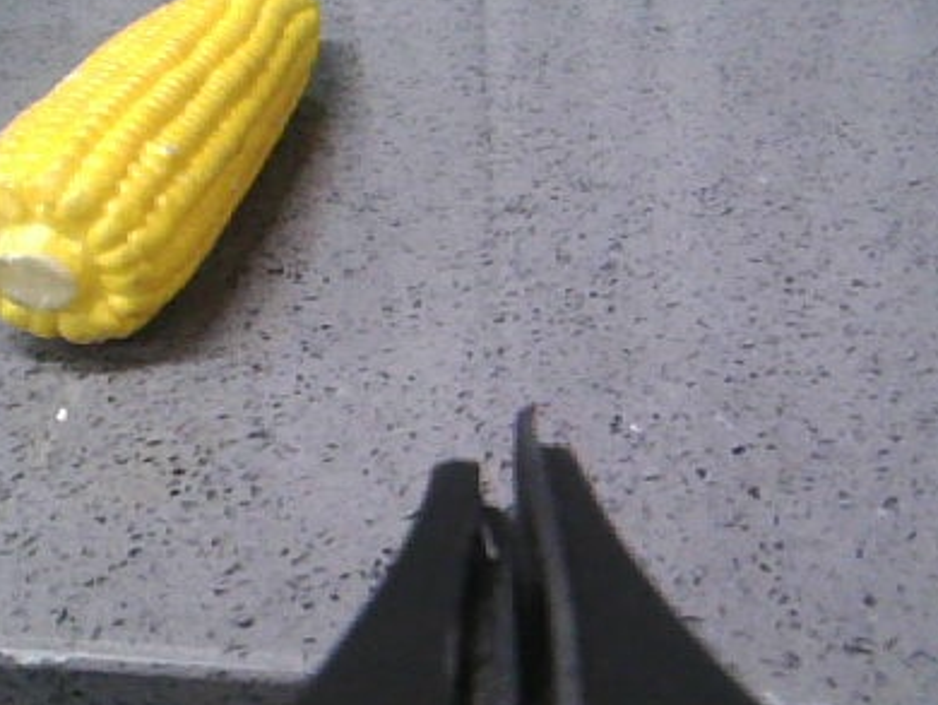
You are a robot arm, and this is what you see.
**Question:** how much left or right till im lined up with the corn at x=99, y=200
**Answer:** Left by 8.2 cm

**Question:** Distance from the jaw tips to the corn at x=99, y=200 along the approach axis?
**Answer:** 12.8 cm

